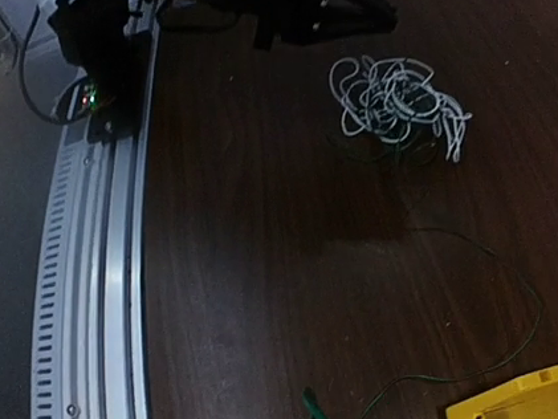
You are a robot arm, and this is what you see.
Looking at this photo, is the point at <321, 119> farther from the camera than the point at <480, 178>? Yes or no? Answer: yes
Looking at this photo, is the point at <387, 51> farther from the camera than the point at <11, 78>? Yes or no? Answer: no
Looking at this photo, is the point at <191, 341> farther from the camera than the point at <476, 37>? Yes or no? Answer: no
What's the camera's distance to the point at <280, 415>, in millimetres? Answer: 310 mm
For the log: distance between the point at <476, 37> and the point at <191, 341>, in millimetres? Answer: 447 mm
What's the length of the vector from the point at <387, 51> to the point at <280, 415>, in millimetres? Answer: 394 mm
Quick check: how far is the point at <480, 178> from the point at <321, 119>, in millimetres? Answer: 167 mm
